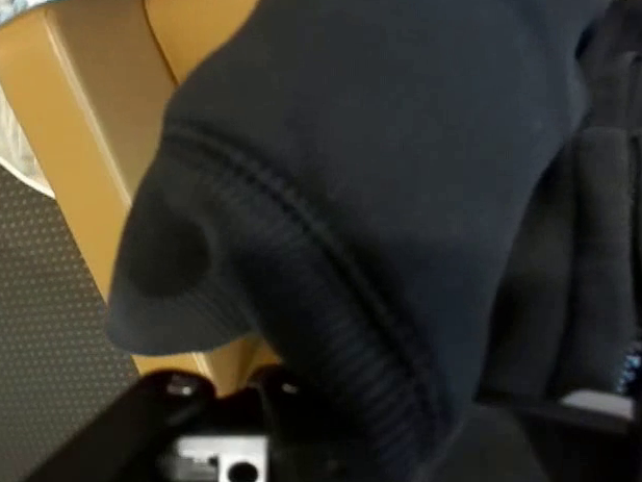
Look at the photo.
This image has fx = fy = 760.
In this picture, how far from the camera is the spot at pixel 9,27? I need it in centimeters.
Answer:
82.7
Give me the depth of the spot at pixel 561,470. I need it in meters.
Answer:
0.105
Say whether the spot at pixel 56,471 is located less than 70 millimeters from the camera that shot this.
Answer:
No.
